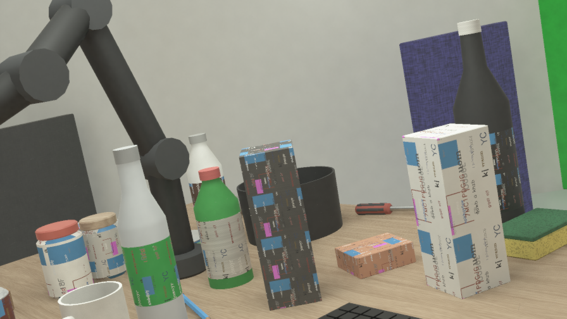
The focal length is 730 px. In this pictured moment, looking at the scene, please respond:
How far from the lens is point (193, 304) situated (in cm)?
95.4

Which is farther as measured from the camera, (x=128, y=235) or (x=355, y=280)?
(x=355, y=280)

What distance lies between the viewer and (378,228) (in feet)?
3.848

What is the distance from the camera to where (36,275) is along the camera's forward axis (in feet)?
4.257

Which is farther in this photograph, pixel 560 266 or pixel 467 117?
pixel 467 117

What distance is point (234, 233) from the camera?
3.316ft

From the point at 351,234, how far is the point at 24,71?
57.1 centimetres

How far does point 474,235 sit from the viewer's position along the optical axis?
819mm

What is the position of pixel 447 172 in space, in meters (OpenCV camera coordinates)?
(0.180, 0.014, 0.799)

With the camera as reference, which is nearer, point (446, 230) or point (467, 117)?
point (446, 230)

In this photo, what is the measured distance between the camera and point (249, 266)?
3.389 feet

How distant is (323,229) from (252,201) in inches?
12.98

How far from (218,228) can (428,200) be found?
31.0 centimetres

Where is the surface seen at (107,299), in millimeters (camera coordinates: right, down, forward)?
(-188, 150, 779)

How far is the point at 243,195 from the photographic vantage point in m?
1.200

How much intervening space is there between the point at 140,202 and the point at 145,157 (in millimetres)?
223

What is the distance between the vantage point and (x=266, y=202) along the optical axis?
87.7 cm

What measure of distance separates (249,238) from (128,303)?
0.262 metres

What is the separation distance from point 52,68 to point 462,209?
50.4 centimetres

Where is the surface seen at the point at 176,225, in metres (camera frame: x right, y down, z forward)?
(-0.163, 0.100, 1.104)

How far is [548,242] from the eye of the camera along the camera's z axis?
90.7 cm
